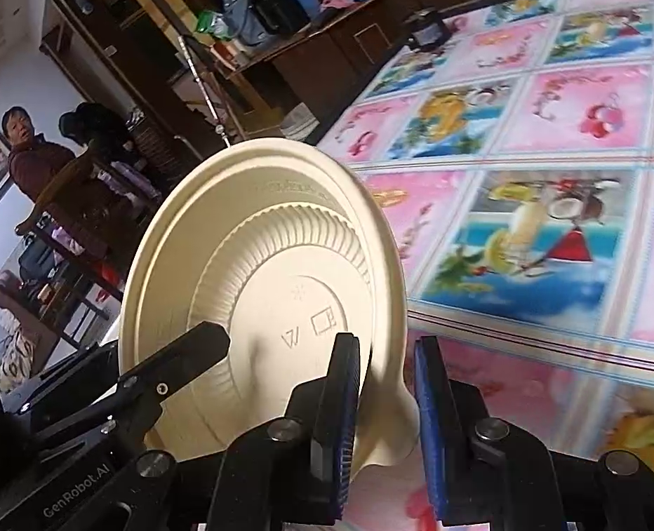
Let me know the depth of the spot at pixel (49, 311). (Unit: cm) Its depth is about 306.4 centimetres.
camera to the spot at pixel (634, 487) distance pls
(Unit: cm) Roughly 5.4 centimetres from the viewpoint.
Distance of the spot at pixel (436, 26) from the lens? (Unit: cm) 56.6 centimetres from the camera.
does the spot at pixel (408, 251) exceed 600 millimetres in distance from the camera No
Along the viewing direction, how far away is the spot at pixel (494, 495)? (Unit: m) Its depth is about 0.065 metres.
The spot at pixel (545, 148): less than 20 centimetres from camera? No
